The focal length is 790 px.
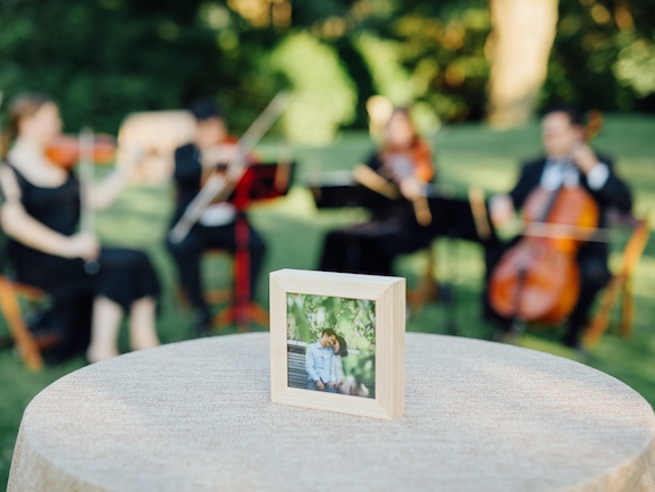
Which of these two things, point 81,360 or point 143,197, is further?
point 143,197

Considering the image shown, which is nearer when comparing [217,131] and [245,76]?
[217,131]

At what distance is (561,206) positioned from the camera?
4679 mm

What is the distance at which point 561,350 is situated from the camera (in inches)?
188

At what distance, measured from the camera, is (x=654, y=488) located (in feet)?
5.42

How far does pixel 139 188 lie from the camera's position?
10488 mm

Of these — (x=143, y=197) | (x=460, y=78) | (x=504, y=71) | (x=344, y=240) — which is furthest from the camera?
(x=460, y=78)

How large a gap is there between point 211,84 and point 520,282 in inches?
585

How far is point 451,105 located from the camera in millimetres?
21653

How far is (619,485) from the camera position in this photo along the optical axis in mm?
1526

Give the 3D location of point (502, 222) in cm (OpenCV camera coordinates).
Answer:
(105, -14, 473)

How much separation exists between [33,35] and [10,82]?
1.13 m

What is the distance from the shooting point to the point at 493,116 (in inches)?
588

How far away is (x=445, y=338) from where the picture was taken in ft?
8.06

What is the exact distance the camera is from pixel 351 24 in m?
18.6

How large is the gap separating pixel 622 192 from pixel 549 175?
1.44 ft

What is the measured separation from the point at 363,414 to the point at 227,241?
3.63 metres

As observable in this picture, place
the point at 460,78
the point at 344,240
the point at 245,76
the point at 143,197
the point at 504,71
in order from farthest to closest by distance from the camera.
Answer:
the point at 460,78 > the point at 245,76 > the point at 504,71 > the point at 143,197 > the point at 344,240

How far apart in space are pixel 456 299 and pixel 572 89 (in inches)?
618

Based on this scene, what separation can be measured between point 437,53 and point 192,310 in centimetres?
1753

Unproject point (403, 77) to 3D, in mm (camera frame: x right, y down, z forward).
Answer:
(1868, -4126, 19359)

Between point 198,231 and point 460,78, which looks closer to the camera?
point 198,231

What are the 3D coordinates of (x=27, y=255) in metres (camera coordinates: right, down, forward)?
(-1.70, 0.05, 4.45)
